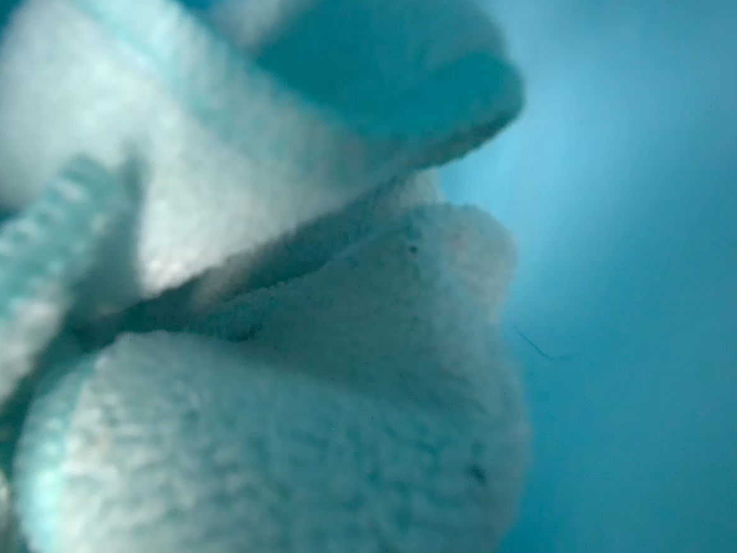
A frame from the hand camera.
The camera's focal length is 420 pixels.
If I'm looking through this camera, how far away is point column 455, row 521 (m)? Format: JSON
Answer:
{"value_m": 0.076}
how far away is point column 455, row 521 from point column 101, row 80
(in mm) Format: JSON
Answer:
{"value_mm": 84}
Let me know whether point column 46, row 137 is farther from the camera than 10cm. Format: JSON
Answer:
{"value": false}
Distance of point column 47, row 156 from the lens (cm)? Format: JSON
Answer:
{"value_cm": 5.2}
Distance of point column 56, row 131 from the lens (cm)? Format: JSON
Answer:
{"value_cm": 5.2}
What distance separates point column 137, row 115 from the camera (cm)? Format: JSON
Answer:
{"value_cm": 5.1}
